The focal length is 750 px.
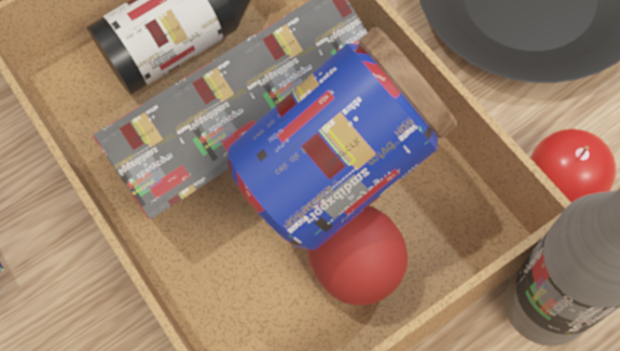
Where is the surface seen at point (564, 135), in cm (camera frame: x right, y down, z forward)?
(17.9, -2.8, 53.5)

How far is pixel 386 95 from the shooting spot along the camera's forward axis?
426mm

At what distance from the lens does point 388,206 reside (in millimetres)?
570

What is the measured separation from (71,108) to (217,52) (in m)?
0.128

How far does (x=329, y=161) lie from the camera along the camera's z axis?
433 mm

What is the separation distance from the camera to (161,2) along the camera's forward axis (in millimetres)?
578

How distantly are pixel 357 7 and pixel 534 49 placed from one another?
0.149 metres

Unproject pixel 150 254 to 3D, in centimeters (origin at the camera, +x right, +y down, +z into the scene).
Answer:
(-12.1, 5.9, 56.3)

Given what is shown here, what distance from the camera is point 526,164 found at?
0.501 meters

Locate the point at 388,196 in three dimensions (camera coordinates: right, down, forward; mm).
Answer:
(60, 16, 574)

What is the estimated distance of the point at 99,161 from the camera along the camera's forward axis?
596mm

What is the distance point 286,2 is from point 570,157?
27.2 centimetres

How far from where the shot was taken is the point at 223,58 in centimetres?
51.9

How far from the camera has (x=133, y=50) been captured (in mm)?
571

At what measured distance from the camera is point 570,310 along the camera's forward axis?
44.0cm
